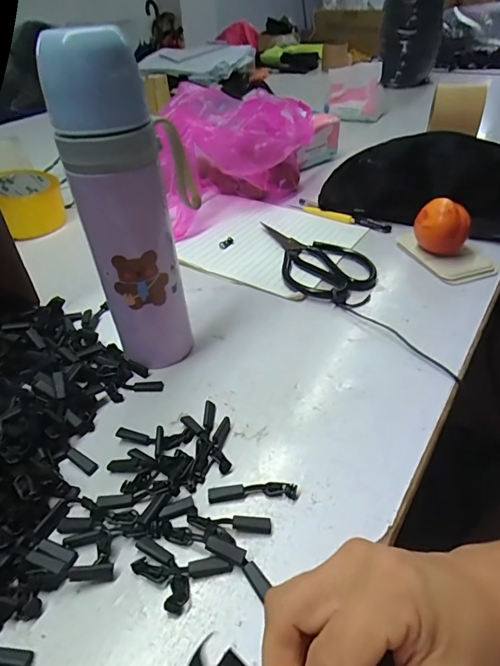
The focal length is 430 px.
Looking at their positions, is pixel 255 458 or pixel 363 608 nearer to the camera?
pixel 363 608

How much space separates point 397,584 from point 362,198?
50.4cm

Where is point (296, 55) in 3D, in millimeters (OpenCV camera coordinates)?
(168, -1000, 1536)

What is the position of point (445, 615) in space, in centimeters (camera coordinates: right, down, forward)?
(7.3, 10.5, 15.9)

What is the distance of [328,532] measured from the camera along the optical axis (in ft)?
0.86

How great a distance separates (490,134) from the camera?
140.8 centimetres

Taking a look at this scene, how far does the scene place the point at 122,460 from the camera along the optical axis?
0.997ft

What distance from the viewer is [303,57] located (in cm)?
153.2

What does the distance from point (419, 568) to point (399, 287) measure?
1.083ft

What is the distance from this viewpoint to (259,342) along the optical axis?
1.324 ft

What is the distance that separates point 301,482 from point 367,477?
46 mm

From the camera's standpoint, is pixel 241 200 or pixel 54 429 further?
pixel 241 200

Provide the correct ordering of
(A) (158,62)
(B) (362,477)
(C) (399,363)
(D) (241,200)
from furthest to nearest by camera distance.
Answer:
1. (A) (158,62)
2. (D) (241,200)
3. (C) (399,363)
4. (B) (362,477)

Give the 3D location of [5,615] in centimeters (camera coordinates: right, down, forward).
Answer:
(-13.3, 15.4, 23.2)

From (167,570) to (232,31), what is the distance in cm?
222.4

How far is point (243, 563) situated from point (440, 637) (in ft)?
0.39

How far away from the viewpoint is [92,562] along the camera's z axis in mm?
250

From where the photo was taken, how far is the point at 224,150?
554 mm

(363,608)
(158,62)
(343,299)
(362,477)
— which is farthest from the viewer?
(158,62)

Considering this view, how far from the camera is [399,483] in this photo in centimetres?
28.4

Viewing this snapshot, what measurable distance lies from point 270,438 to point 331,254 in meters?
0.26

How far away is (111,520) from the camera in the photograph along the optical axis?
0.27 m
